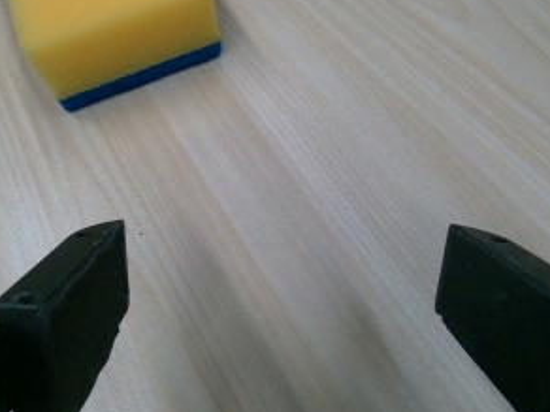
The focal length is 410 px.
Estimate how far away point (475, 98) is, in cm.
15.6
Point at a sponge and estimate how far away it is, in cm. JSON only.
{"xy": [108, 38], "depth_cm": 14.4}
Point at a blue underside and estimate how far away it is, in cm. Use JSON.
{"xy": [194, 57], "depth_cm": 16.7}
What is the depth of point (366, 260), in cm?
13.8
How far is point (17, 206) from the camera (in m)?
0.153
